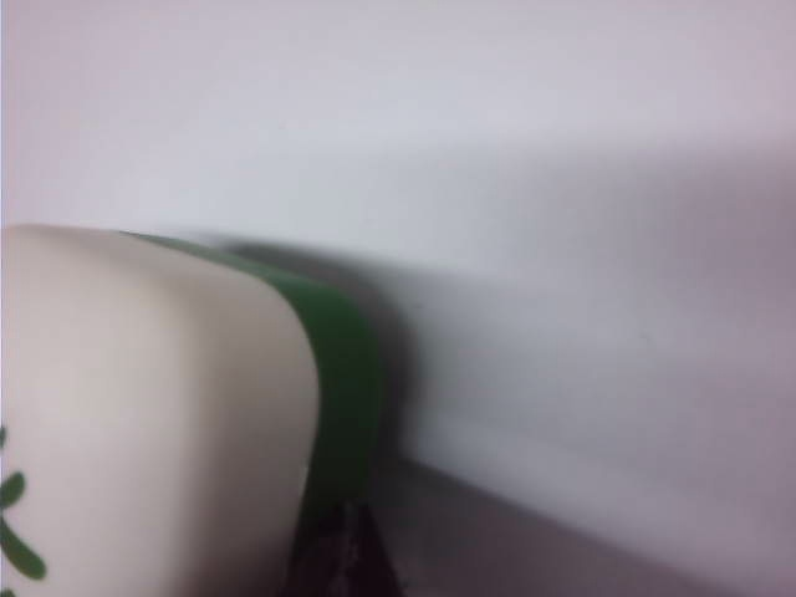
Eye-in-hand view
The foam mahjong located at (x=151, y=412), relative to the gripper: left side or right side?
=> Left
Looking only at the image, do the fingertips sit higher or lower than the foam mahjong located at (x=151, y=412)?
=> Lower
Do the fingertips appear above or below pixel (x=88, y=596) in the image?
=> Above
